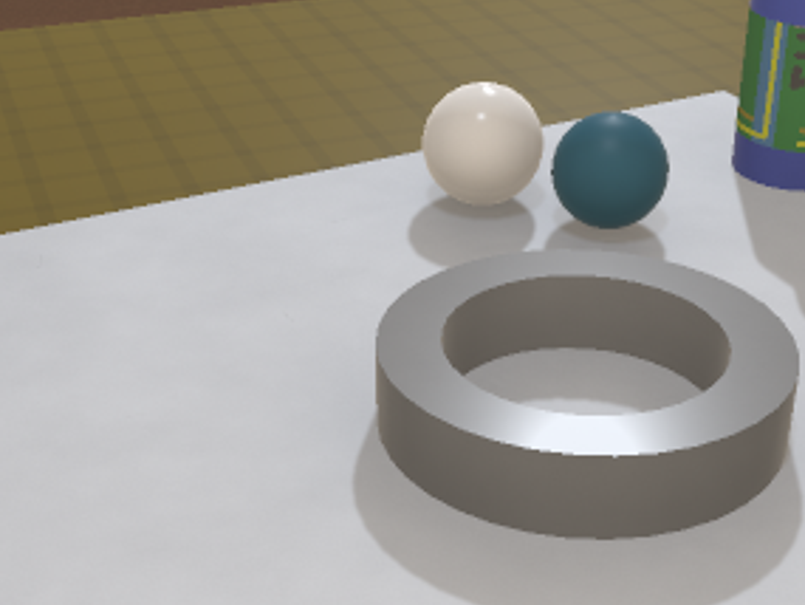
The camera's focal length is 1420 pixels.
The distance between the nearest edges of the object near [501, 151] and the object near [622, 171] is 0.6 cm.
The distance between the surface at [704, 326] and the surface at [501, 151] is 12.3 cm.
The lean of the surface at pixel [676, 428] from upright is 90°.
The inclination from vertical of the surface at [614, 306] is 0°.
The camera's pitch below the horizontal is 28°.
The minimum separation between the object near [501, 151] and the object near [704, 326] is 7.2 cm.
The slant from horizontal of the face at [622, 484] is 90°.
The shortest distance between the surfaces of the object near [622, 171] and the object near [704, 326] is 5.3 cm.
